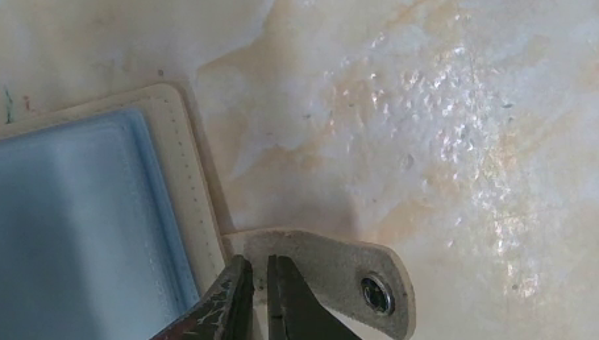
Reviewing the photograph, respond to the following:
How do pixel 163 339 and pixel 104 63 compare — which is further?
pixel 104 63

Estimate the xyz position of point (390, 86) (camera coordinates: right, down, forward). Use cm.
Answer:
(2.2, -2.0, 14.1)

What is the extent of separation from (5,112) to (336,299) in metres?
0.099

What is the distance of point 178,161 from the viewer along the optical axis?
0.144m

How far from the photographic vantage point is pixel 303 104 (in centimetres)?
14.3

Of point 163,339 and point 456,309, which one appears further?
point 456,309

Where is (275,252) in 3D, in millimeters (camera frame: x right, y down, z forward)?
(-6, 22, 148)

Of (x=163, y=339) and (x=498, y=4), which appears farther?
(x=498, y=4)

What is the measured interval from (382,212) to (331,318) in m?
0.052

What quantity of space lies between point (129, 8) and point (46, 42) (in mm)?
24

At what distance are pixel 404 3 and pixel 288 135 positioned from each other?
0.137ft

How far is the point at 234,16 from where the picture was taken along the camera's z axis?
139 mm

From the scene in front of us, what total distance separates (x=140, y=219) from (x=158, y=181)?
0.011 meters

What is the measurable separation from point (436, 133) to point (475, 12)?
1.17 inches

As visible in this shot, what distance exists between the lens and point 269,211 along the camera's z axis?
0.148 meters

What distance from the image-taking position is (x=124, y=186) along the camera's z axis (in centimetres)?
14.3

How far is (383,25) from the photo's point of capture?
0.453 ft

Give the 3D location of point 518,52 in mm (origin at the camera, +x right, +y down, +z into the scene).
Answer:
(52, -28, 138)

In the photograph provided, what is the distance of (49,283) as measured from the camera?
148 mm

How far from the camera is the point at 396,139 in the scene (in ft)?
0.470

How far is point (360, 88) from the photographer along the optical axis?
14.1 cm
